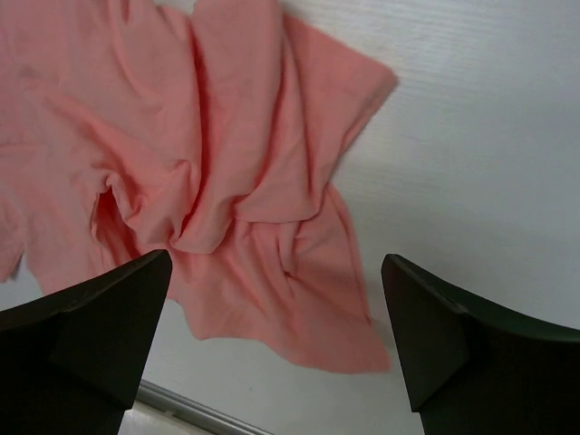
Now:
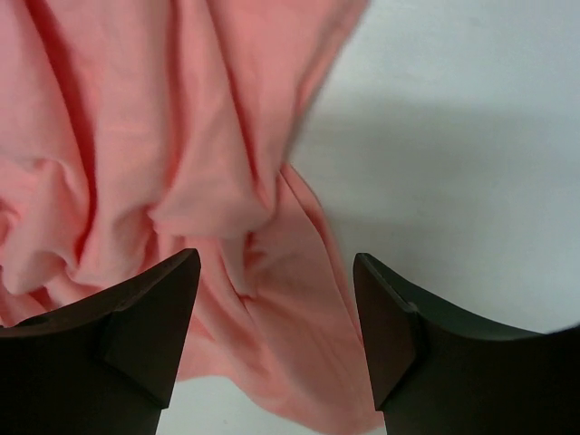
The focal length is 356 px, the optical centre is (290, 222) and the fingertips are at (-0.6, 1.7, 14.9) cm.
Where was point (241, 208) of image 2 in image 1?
[299, 205]
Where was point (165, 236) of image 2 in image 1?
[242, 222]
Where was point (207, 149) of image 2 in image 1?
[286, 165]
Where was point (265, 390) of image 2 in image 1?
[294, 345]
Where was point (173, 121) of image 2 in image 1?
[268, 147]
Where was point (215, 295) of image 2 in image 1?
[267, 271]
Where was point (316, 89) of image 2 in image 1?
[354, 138]
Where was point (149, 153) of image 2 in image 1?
[253, 162]
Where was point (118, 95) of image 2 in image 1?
[242, 128]
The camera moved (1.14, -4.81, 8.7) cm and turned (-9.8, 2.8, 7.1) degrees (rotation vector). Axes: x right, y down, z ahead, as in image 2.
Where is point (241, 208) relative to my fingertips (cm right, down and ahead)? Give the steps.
Same point in image 1: (299, 205)
Lens distortion: small
With the camera's turn undone = (299, 205) rotated by (9.8, -2.8, -7.1) degrees = (276, 143)
Shift in y = 143 − 208 = -65 px
Pixels from centre = 143 − 222 = -79 px
Depth = (focal length × move down − pixels from centre × move ahead) ÷ shift = (356 × (-4.81) − (-79) × 8.7) ÷ (-65) = (-1712.36 − (-687.3)) ÷ (-65) = -1025.06 ÷ (-65) = 15.8 cm
Right of the camera = (x − centre x) × depth ÷ focal length = (241 − 290) × 15.8 ÷ 356 = -2.2 cm
Down from the camera = (y − centre y) × depth ÷ focal length = (208 − 222) × 15.8 ÷ 356 = -0.6 cm
From the fingertips = (right, down, depth) − fingertips = (-2.2, -0.6, 15.8) − (-0.6, 1.7, 14.9) = (-1.6, -2.3, 0.9) cm
Between the fingers? no
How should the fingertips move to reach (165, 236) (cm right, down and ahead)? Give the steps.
Same point in image 1: (242, 222)
Lens distortion: small
With the camera's turn undone = (242, 222) rotated by (9.8, -2.8, -7.1) degrees = (220, 168)
Shift in y = 168 − 236 = -68 px
Pixels from centre = 168 − 222 = -54 px
Depth = (focal length × move down − pixels from centre × move ahead) ÷ shift = (356 × (-4.81) − (-54) × 8.7) ÷ (-68) = (-1712.36 − (-469.8)) ÷ (-68) = -1242.56 ÷ (-68) = 18.3 cm
Right of the camera = (x − centre x) × depth ÷ focal length = (165 − 290) × 18.3 ÷ 356 = -6.4 cm
Down from the camera = (y − centre y) × depth ÷ focal length = (236 − 222) × 18.3 ÷ 356 = 0.7 cm
From the fingertips = (right, down, depth) − fingertips = (-6.4, 0.7, 18.3) − (-0.6, 1.7, 14.9) = (-5.8, -1.0, 3.4) cm
Between the fingers? no
